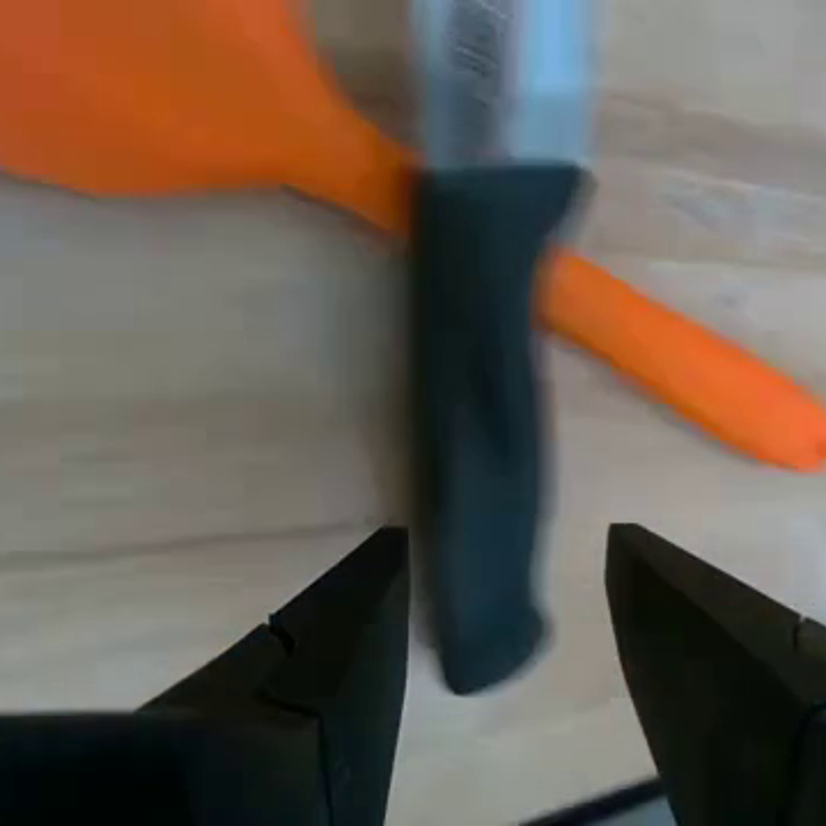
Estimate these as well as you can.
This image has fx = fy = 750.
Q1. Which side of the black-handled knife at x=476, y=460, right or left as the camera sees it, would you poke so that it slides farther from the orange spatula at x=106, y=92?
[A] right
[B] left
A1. B

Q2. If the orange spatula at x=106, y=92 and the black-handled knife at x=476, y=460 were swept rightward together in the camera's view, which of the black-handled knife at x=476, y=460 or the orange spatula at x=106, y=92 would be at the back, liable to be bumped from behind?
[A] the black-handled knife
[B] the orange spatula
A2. B

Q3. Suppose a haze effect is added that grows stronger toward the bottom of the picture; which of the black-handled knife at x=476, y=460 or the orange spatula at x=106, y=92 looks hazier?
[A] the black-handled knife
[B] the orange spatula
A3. A

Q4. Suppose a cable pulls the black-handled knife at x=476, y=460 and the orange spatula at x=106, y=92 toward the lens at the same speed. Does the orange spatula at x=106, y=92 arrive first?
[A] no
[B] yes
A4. B

